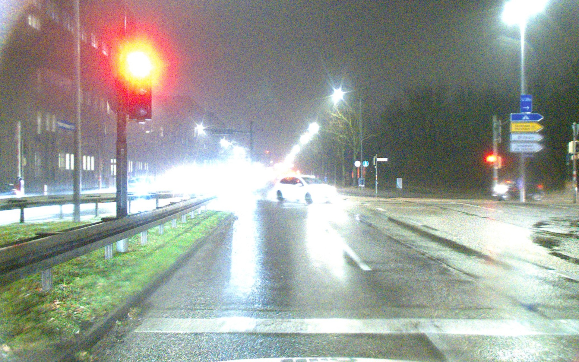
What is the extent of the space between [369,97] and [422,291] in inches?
2003

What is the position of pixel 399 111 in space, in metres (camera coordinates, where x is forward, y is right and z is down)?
(74.89, 16.23, -9.72)

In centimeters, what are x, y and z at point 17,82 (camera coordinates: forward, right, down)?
(4429, -2513, -831)

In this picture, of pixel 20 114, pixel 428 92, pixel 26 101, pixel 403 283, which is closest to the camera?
pixel 403 283

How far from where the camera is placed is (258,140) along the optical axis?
42079mm

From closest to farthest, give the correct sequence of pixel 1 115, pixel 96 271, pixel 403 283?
1. pixel 96 271
2. pixel 403 283
3. pixel 1 115

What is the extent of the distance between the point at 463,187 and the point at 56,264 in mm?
48829

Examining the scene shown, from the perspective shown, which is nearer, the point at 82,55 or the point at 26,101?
the point at 82,55

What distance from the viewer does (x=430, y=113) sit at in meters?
69.6

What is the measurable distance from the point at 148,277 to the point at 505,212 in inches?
678

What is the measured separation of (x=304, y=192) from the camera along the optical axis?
91.0 ft

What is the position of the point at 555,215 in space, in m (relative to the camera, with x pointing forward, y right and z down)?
(19.04, 10.22, 1.40)

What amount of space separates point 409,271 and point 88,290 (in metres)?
5.07

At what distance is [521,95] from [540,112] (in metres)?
1.28

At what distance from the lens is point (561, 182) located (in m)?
46.8

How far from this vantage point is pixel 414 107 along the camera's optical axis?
2724 inches

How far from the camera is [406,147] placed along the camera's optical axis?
72302 millimetres

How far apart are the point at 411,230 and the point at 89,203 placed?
1011cm

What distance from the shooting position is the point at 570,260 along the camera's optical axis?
919 cm

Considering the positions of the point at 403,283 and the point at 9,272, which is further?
the point at 403,283

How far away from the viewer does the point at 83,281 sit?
19.3ft

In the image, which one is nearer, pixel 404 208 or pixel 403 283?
pixel 403 283

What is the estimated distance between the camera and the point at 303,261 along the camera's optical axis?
9.04 m
